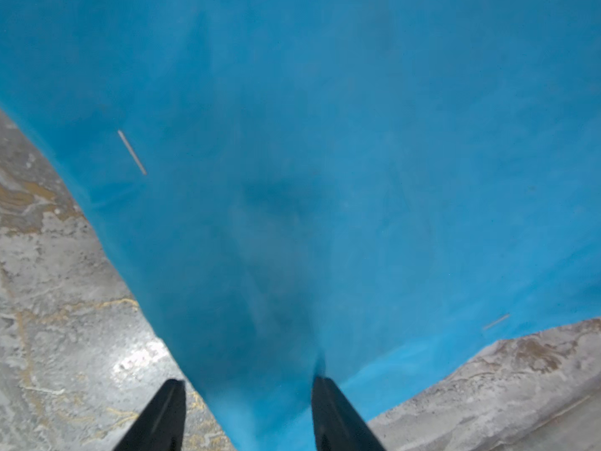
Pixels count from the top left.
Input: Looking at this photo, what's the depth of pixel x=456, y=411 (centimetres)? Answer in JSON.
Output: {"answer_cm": 16.3}
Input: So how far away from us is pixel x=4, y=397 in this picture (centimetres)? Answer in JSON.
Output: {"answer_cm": 9.8}
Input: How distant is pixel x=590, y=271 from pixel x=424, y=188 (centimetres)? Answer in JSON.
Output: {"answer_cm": 8.9}
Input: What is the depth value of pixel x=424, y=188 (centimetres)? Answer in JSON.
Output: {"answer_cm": 10.4}
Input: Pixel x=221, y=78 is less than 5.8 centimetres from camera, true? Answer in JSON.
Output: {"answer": false}
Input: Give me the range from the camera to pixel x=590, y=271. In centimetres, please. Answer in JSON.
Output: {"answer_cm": 13.7}
